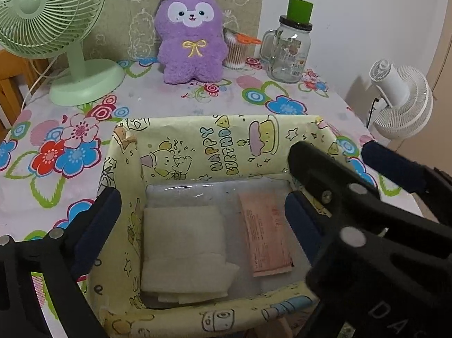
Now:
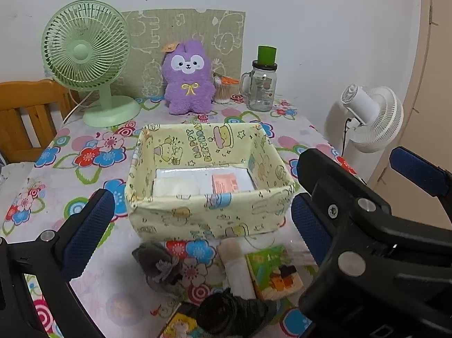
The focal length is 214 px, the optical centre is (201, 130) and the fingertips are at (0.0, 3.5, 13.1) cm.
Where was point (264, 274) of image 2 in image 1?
out of view
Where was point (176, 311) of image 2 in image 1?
out of view
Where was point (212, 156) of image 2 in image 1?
[240, 168]
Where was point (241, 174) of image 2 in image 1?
[281, 190]
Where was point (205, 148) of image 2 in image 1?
[231, 156]
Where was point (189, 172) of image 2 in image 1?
[201, 190]
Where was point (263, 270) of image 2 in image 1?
out of view
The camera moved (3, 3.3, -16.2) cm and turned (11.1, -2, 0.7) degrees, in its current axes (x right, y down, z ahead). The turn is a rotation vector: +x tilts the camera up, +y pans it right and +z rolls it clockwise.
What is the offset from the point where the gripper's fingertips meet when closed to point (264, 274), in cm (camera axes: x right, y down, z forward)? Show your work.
Match in image 1: out of view, so can't triangulate
Depth by eye ~ 19.6 cm
Right of the camera ~ 7.2 cm
Down from the camera ~ 16.5 cm
Offset = (right, down, depth) - fingertips = (7.2, 16.5, 19.6) - (0.0, 3.5, 13.1) = (7.2, 13.0, 6.5) cm
Is that point where the fingertips would close? no
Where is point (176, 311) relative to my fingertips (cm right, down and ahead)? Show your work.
Match in image 1: out of view, so can't triangulate
Depth by eye ~ 16.2 cm
Right of the camera ~ -2.6 cm
Down from the camera ~ 19.0 cm
Offset = (right, down, depth) - fingertips = (-2.6, 19.0, 16.2) - (0.0, 3.5, 13.1) = (-2.6, 15.5, 3.1) cm
Is that point where the fingertips would close? no
